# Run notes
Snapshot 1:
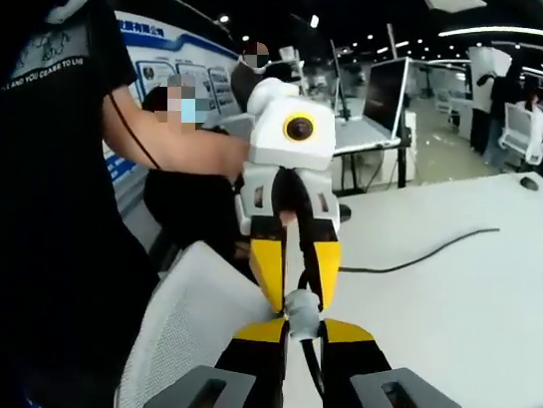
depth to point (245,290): 35.2 centimeters
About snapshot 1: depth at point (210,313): 28.5 centimeters
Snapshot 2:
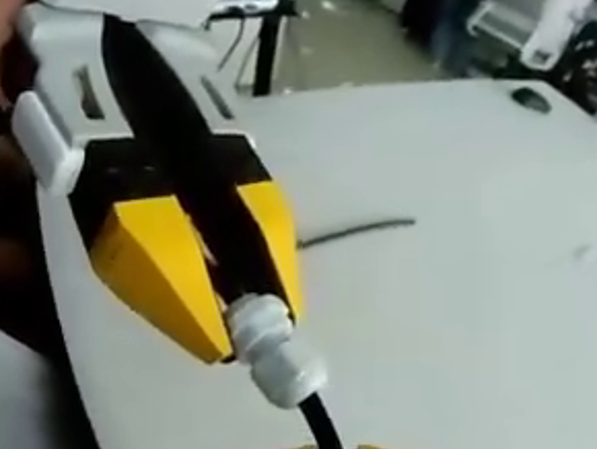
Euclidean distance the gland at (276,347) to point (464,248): 40.3 centimeters
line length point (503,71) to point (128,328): 295.3 centimeters
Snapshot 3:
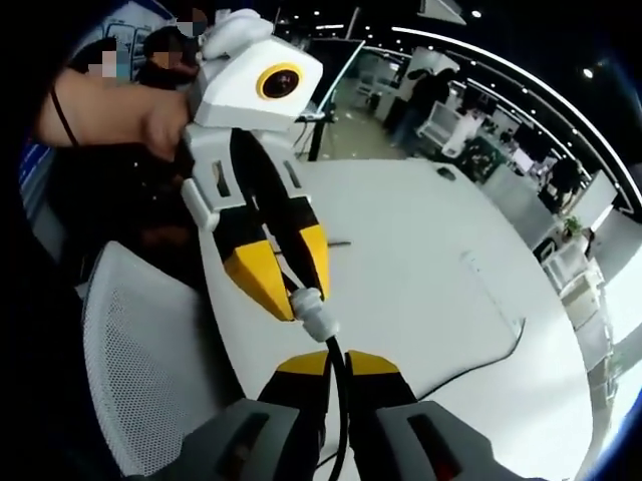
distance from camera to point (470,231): 59.2 centimeters
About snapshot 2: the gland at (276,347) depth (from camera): 11.7 centimeters
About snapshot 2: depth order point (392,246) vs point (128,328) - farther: point (392,246)
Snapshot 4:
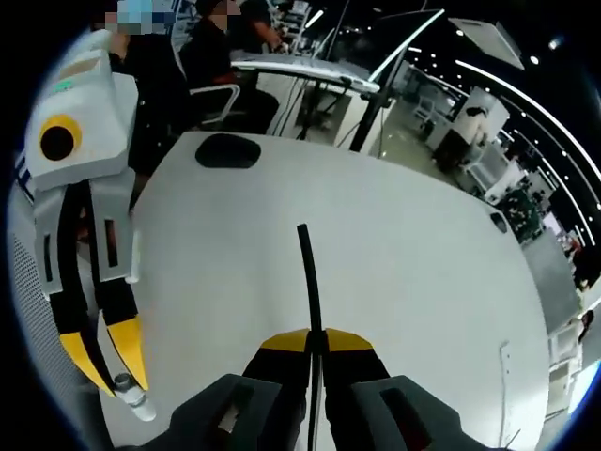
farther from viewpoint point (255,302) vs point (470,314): point (470,314)
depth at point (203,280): 16.4 centimeters
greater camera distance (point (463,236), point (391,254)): point (463,236)
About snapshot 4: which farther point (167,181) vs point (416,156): point (416,156)
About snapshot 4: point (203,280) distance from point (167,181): 15.9 centimeters
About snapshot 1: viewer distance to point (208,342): 25.2 centimeters
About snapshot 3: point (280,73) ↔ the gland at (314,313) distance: 14.3 centimeters
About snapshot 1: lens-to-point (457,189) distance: 46.2 centimeters
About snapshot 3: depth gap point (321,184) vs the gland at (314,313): 41.8 centimeters
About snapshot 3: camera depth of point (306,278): 13.6 centimeters
